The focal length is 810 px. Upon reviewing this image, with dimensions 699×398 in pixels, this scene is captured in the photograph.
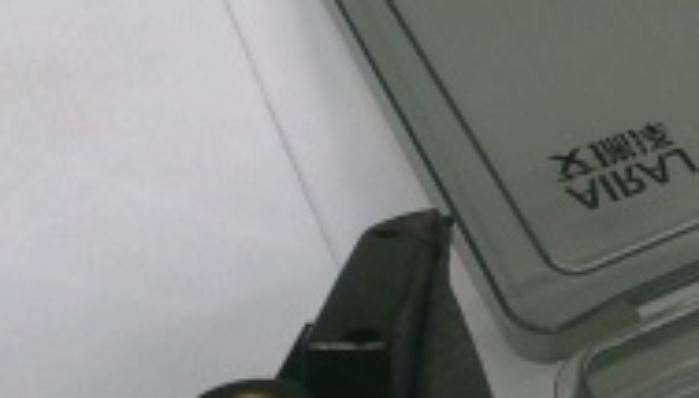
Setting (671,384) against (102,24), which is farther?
(102,24)

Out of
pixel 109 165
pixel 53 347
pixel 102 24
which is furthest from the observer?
pixel 102 24

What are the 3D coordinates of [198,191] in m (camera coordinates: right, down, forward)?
(-0.031, -0.001, 0.180)

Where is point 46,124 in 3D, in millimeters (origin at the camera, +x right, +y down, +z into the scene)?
(-65, -16, 193)

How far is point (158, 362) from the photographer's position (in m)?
0.160

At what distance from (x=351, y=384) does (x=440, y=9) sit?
0.141 m

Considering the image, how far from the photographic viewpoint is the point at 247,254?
0.560ft

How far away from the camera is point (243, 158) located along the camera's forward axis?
18.3 cm

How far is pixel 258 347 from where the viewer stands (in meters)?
0.160

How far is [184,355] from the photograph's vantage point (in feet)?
0.526

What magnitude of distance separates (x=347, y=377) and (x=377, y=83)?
118 millimetres

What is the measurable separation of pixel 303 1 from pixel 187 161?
0.052 metres

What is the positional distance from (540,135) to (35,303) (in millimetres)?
109

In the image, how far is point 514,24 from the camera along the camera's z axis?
0.196 meters

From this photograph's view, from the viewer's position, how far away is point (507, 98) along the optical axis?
184 mm

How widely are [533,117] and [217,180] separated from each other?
0.071m

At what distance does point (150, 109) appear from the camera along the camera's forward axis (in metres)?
0.192

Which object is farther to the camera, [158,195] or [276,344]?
[158,195]

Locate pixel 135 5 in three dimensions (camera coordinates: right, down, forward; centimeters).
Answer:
(-5.0, -4.6, 20.9)

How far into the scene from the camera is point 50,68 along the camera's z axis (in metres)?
0.201

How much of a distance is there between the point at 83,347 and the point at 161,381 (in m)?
0.017

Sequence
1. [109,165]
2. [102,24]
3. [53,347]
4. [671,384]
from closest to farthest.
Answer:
[671,384] → [53,347] → [109,165] → [102,24]

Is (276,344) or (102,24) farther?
(102,24)
